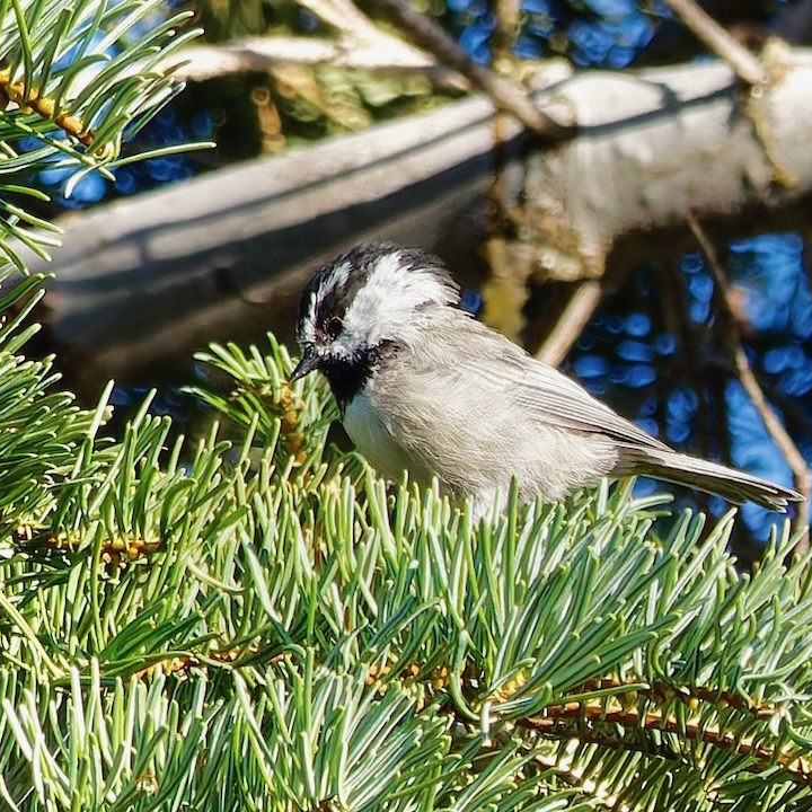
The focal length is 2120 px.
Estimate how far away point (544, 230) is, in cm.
51.1
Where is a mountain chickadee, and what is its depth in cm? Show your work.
Pixel: (473, 395)
Endpoints: (303, 312), (785, 508)
Size in pixels = √((785 − 303)² + (508 − 312)²) = 520 px
Physical size ≈ 12.2 cm
Distance from the camera = focal length × physical size / size in pixels = 2120 × 12.2 / 520 = 49.7 cm
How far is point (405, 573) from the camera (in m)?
0.306
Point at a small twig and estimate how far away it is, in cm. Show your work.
Pixel: (751, 384)
Endpoints: (690, 212), (806, 548)
Size in pixels = √((806 − 690)² + (548 − 212)²) = 355 px
Physical size ≈ 8.2 cm
Distance from the camera = focal length × physical size / size in pixels = 2120 × 8.2 / 355 = 49.0 cm
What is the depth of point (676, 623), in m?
0.303
